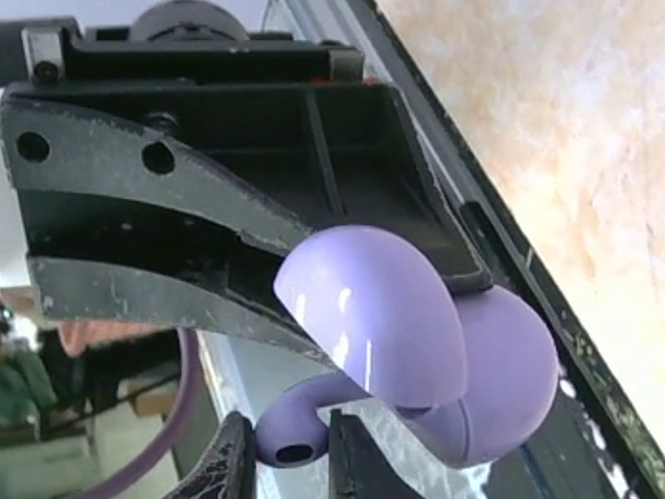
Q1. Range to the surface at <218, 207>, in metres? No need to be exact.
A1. Somewhere near 0.17 metres.

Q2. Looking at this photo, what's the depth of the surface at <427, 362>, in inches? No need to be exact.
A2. Looks like 5 inches.

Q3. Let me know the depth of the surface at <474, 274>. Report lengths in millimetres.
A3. The depth is 146 millimetres.

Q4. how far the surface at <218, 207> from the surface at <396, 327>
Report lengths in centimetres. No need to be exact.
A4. That's roughly 7 centimetres.

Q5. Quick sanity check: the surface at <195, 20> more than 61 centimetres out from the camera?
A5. No.

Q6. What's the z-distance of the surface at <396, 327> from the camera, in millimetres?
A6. The surface at <396, 327> sits about 115 millimetres away.

